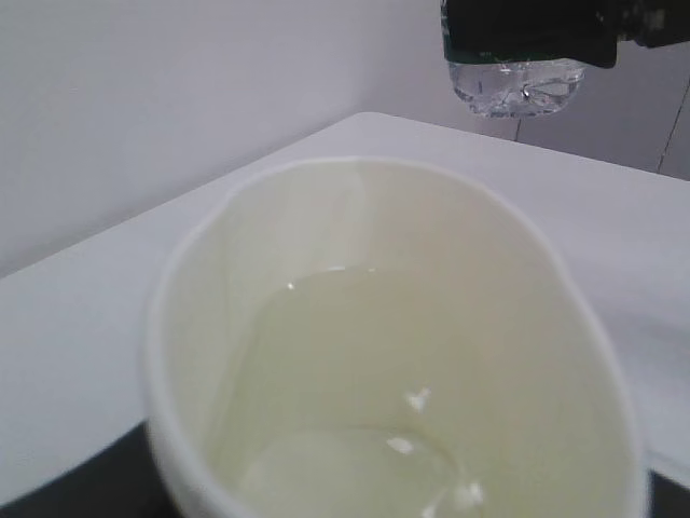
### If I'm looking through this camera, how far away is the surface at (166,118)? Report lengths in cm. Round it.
~48 cm

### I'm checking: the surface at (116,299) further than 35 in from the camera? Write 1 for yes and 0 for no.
0

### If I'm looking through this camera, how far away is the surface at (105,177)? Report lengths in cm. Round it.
~45 cm

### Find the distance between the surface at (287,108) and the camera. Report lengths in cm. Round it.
~63 cm

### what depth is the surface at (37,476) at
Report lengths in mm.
~270 mm

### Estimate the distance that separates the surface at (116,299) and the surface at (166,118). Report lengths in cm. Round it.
~17 cm

